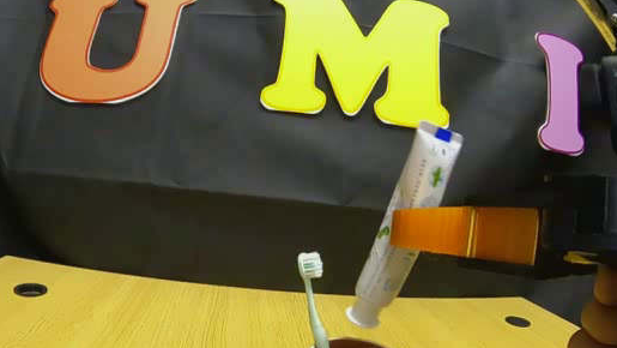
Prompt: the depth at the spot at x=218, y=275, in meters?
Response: Its depth is about 0.619 meters.

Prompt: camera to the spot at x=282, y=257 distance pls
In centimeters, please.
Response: The spot at x=282, y=257 sits about 63.8 centimeters away.

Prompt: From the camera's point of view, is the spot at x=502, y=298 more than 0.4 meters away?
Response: yep

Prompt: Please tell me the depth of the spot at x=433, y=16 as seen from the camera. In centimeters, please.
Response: About 70.8 centimeters.

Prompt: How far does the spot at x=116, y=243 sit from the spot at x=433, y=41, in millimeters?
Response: About 733 millimeters.

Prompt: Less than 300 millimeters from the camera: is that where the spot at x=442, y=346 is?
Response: nope

